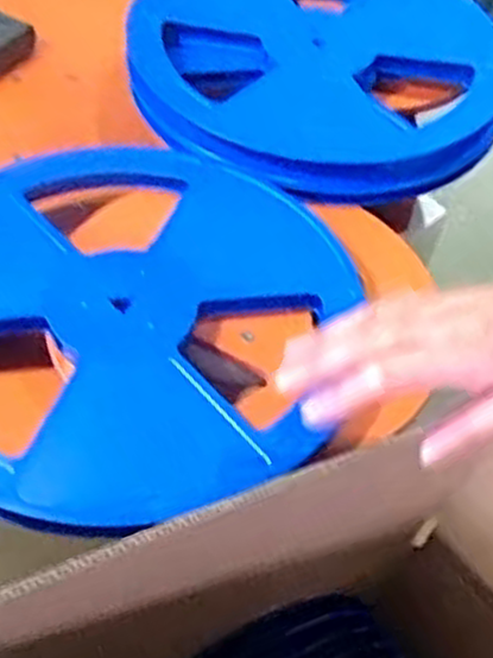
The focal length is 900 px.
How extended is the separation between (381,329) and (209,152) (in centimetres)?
29.2

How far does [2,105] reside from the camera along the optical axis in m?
0.821

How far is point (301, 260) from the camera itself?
2.127 feet

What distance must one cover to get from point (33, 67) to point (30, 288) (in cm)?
32.0

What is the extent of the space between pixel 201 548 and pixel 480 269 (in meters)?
1.240

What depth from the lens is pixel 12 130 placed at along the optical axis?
82.2 cm

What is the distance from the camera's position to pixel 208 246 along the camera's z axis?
64.8cm

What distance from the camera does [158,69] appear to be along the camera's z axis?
2.508 ft

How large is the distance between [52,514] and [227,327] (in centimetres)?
18.2

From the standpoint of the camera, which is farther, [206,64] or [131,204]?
[206,64]

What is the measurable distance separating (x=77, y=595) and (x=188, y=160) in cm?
35.9

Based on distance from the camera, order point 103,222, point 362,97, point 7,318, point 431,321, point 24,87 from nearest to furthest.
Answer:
point 431,321
point 7,318
point 103,222
point 362,97
point 24,87

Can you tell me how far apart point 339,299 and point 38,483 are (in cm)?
24.5

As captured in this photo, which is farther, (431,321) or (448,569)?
(448,569)

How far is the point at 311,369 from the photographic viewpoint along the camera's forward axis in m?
0.465

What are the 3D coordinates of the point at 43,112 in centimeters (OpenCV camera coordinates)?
(-18.2, -19.3, 82.7)

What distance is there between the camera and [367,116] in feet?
2.435

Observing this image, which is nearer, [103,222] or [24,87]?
[103,222]

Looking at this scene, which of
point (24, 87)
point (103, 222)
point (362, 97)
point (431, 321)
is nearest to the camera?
point (431, 321)

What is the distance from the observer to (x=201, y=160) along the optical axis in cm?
69.6

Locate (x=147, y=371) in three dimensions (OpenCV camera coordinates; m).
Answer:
(-0.063, 0.027, 0.576)

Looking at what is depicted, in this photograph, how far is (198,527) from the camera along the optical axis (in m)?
0.486

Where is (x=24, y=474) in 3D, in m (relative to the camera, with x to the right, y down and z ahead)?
(-0.128, 0.084, 0.516)
